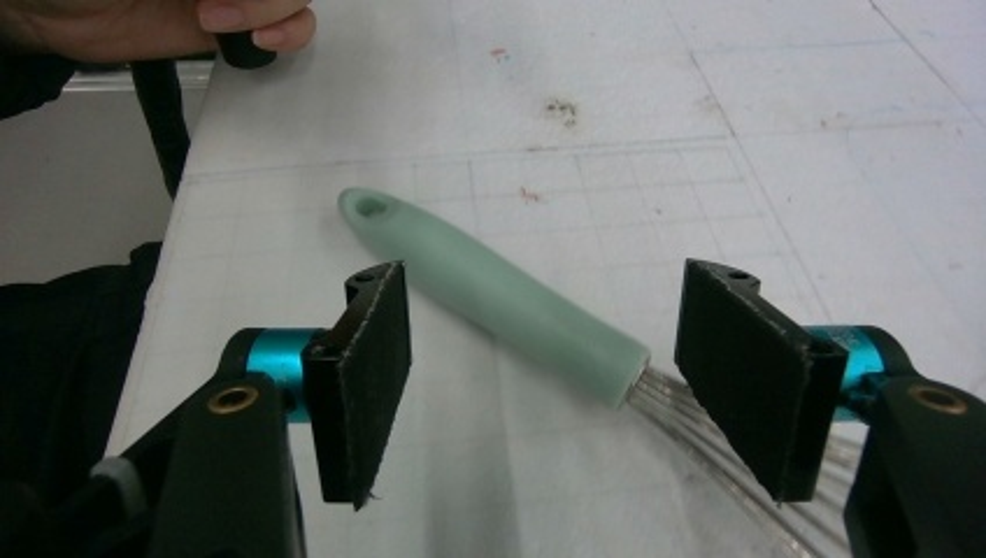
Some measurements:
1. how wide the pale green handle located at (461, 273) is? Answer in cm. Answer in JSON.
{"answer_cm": 2.3}
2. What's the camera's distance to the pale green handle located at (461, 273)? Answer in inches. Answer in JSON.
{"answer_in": 6.8}
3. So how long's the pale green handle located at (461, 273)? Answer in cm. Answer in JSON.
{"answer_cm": 12.2}
